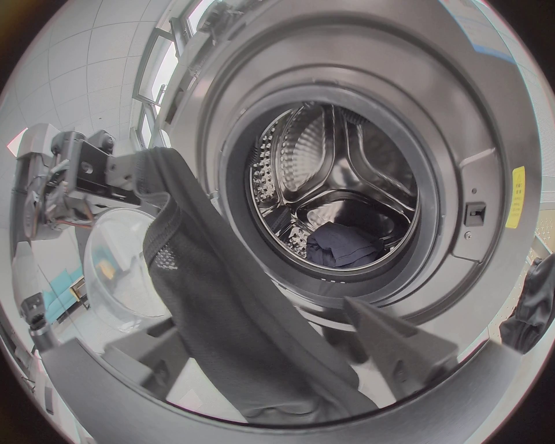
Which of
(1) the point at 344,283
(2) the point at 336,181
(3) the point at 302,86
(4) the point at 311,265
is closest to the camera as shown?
(3) the point at 302,86

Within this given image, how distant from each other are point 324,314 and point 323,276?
7.7cm

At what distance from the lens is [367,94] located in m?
0.085

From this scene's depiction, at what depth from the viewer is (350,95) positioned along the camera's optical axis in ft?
0.297

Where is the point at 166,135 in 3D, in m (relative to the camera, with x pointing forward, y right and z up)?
(0.279, -0.265, 0.207)

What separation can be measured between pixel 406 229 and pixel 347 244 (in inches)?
8.54

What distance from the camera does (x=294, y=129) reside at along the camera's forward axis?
0.426 m

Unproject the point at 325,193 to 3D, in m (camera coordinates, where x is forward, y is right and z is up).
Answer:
(0.448, 0.151, 0.085)

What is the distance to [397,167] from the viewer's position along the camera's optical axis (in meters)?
0.298

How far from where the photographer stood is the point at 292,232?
0.537 meters

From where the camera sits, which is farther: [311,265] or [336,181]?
[336,181]

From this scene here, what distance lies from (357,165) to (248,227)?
318mm

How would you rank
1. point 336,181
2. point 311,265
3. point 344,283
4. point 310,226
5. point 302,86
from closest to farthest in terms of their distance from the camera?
point 302,86 → point 344,283 → point 311,265 → point 336,181 → point 310,226

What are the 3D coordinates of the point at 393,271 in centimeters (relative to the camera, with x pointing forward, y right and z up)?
(16.4, 15.6, -6.8)

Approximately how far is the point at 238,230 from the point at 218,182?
10.2cm

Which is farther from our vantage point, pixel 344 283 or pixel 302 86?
pixel 344 283

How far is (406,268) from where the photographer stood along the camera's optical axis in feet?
0.411

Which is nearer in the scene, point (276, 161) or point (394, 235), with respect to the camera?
point (394, 235)

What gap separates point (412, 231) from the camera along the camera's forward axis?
0.162 m

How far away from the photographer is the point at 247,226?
320 mm

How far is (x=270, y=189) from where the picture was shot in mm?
525

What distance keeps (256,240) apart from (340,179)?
0.289 meters
